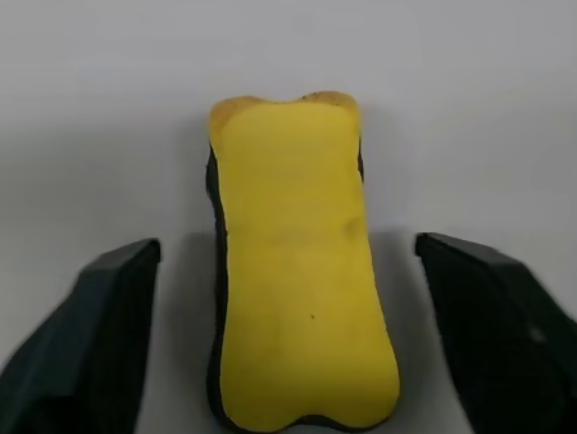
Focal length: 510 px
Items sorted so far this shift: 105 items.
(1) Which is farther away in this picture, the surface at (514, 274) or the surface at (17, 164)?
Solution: The surface at (17, 164).
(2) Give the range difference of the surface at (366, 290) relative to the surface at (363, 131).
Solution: -3.1 centimetres.
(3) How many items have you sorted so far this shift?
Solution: I have sorted 105 items so far this shift.
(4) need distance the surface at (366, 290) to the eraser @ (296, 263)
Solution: 1.5 centimetres.
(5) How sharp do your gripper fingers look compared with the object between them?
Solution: The fingers look blurrier than the object between them.
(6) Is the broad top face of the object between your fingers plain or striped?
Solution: Plain
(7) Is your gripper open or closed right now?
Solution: Open
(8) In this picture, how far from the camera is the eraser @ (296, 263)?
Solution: 10.0 centimetres.
